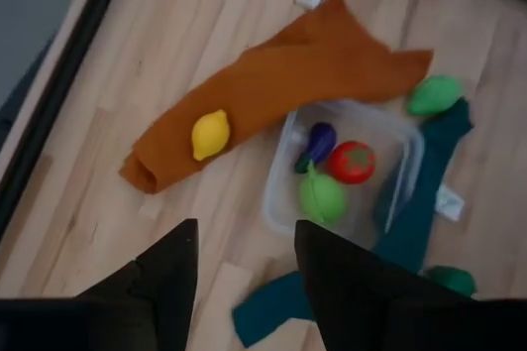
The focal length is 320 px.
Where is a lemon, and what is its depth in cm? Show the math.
Position in the image: (211, 129)
Edge pixels: (203, 116), (216, 153)
Size in the image = √((216 − 203)² + (153 − 116)²) = 39 px
True size ≈ 4.6 cm
Depth = focal length × true size / size in the image = 320 × 4.6 / 39 = 37.7 cm
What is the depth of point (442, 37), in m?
0.484
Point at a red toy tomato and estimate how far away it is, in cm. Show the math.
Position in the image: (352, 158)
Edge pixels: (327, 162), (374, 162)
Size in the image = 374 − 327 = 47 px
True size ≈ 5.6 cm
Depth = focal length × true size / size in the image = 320 × 5.6 / 47 = 38.1 cm
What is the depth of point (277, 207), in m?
0.419
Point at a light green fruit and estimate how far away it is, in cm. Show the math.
Position in the image: (438, 92)
Edge pixels: (435, 75), (435, 113)
Size in the image = 113 − 75 = 38 px
True size ≈ 5.1 cm
Depth = focal length × true size / size in the image = 320 × 5.1 / 38 = 42.9 cm
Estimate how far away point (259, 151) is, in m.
0.424
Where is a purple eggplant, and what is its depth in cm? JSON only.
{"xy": [321, 143], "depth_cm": 40.2}
